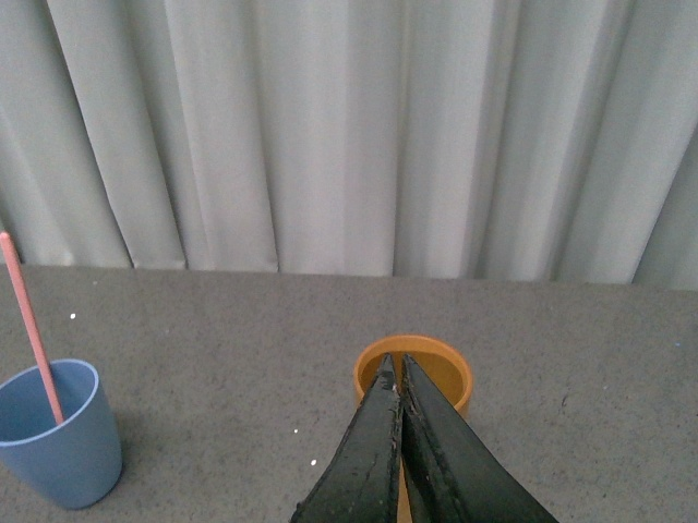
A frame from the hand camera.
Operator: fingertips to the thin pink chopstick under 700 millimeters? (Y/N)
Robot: Y.
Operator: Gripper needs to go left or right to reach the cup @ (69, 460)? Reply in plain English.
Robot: Relative to the end effector, the cup @ (69, 460) falls on the left.
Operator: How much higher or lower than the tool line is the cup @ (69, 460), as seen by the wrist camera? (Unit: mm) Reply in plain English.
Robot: The up/down move of the end effector in its own frame that lines it up with the cup @ (69, 460) is 209 millimeters down.
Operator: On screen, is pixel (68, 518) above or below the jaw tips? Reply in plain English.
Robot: In the camera image, pixel (68, 518) is below the jaw tips.
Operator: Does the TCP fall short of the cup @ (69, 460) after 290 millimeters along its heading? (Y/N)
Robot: N.
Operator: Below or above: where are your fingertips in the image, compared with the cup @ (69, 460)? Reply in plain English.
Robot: In the image, the fingertips are above the cup @ (69, 460).
